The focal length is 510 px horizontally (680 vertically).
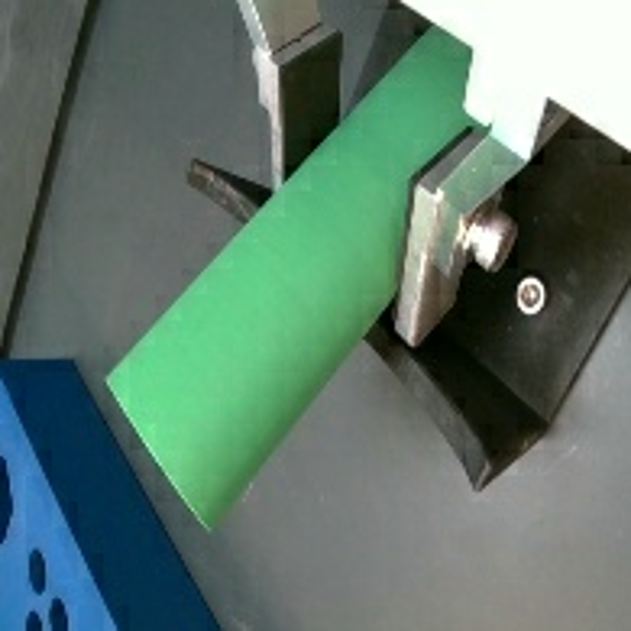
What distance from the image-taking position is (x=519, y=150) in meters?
0.103

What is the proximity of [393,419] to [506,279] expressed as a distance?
6.3cm

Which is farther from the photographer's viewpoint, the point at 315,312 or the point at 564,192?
the point at 564,192

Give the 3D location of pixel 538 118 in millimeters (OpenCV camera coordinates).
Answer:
(43, -28, 97)

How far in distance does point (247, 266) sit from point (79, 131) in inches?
11.24

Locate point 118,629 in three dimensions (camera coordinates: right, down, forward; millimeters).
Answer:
(-92, 110, 232)

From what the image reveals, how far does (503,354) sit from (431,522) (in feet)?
0.194

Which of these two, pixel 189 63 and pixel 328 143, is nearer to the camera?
pixel 328 143

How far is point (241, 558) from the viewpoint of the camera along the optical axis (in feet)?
0.837

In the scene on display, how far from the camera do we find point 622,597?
16.0 cm

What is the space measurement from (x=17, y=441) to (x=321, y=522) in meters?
0.182

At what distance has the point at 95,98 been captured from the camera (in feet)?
1.102

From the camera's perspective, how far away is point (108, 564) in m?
0.253

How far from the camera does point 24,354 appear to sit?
38.4 cm

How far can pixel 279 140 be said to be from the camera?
14.8cm

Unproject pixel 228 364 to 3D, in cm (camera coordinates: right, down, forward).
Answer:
(-1.8, 0.7, 10.4)

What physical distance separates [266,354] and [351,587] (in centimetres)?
14.2

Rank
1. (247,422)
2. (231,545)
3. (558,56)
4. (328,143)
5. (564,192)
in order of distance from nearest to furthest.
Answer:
(558,56) → (247,422) → (328,143) → (564,192) → (231,545)

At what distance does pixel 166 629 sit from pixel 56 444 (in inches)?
4.13

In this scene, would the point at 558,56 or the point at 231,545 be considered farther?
the point at 231,545

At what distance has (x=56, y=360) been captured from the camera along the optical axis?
0.337 meters

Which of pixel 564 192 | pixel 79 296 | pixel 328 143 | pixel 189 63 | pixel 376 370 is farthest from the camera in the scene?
pixel 79 296

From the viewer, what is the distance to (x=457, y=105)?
148 millimetres
